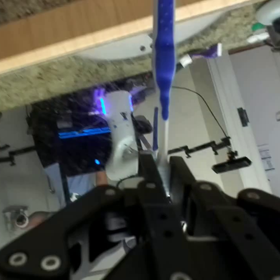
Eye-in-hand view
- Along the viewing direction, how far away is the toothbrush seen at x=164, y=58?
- 15.7 cm
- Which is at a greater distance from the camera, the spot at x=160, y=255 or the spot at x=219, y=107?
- the spot at x=219, y=107
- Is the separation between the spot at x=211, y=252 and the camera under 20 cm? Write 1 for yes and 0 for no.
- 1
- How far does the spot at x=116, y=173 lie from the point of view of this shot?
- 131.5 cm
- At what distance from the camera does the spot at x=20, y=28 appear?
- 42.6 cm
